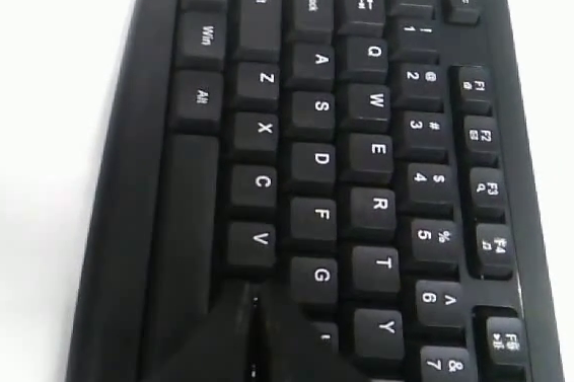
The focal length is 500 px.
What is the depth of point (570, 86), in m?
0.206
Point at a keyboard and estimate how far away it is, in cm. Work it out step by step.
Pixel: (320, 113)
Edge pixels: (98, 186), (539, 227)
Apparent size = √((539 − 98)² + (227 − 186)²) = 443 px
True size ≈ 14.4 cm
Depth = focal length × true size ÷ apparent size = 500 × 14.4 ÷ 443 = 16.3 cm
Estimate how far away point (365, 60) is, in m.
0.176
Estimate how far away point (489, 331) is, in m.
0.148
